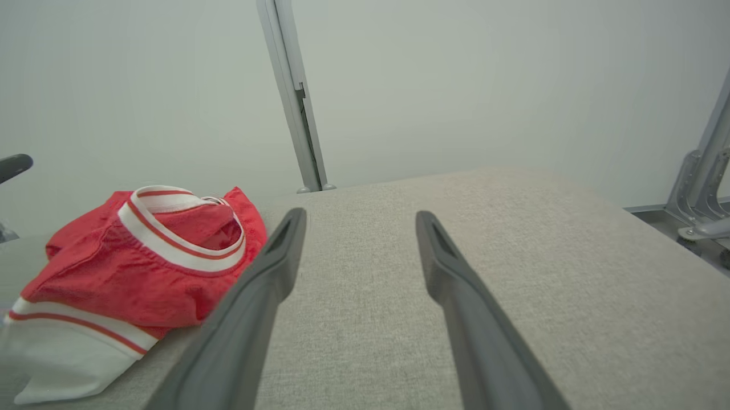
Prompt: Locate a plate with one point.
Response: This image doesn't seem to have a plate in it.

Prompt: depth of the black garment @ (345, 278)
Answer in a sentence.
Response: I don't see any black garment in this image.

